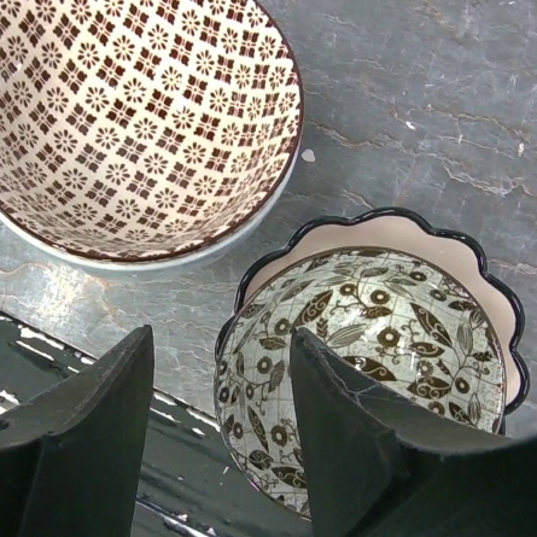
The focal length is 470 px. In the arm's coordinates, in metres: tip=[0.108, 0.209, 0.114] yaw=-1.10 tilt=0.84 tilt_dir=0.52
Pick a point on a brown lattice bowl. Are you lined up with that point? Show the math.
Brown lattice bowl: pixel (128, 129)
Where the gripper would land if lowered straight down: (227, 328)
Gap right in the image ~ -0.044 m
Gap up in the image ~ 0.084 m
Image right, in the arm's axes = (cos(yaw), sin(yaw)) = (cos(-1.10), sin(-1.10)) = (0.454, -0.891)
Image up, in the arm's axes = (-sin(yaw), cos(yaw)) = (0.891, 0.454)
Move = gap right * image right + gap up * image up = -0.044 * (0.454, -0.891) + 0.084 * (0.891, 0.454) = (0.055, 0.077) m
New position = tip + move = (0.108, 0.209) + (0.055, 0.077) = (0.163, 0.286) m
Length of the move = sqrt(0.055**2 + 0.077**2) = 0.095 m
Lined up (within 0.02 m)? 0.095 >= 0.02, so no
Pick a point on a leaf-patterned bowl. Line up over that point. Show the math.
Leaf-patterned bowl: pixel (394, 314)
Where the gripper would land if lowered straight down: (227, 328)
Gap right in the image ~ 0.077 m
Gap up in the image ~ 0.002 m
Image right, in the arm's axes = (cos(yaw), sin(yaw)) = (cos(-1.10), sin(-1.10)) = (0.454, -0.891)
Image up, in the arm's axes = (-sin(yaw), cos(yaw)) = (0.891, 0.454)
Move = gap right * image right + gap up * image up = 0.077 * (0.454, -0.891) + 0.002 * (0.891, 0.454) = (0.037, -0.068) m
New position = tip + move = (0.108, 0.209) + (0.037, -0.068) = (0.145, 0.141) m
Length of the move = sqrt(0.037**2 + (-0.068)**2) = 0.077 m
Lined up before moving (within 0.02 m)? 0.077 >= 0.02, so no
